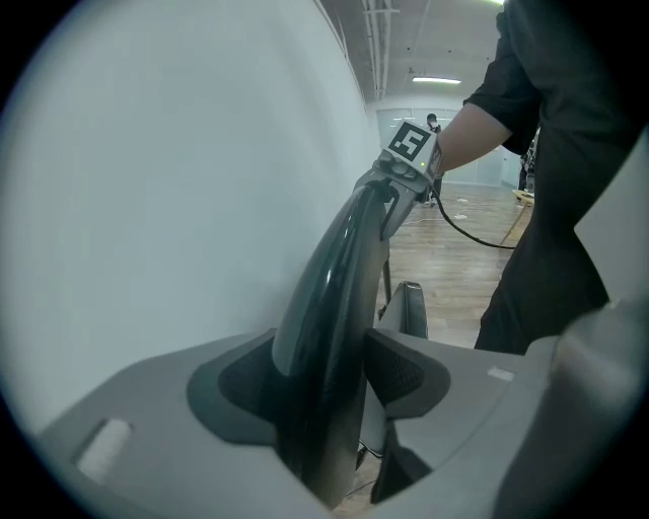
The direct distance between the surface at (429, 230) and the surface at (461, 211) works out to 1140 millimeters.
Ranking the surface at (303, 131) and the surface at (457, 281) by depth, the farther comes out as the surface at (457, 281).
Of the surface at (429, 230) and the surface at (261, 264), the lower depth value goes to the surface at (261, 264).
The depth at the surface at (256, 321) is 222 millimeters.
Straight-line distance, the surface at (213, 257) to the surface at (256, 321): 122 millimeters.
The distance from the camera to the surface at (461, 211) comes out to 2068 millimeters.
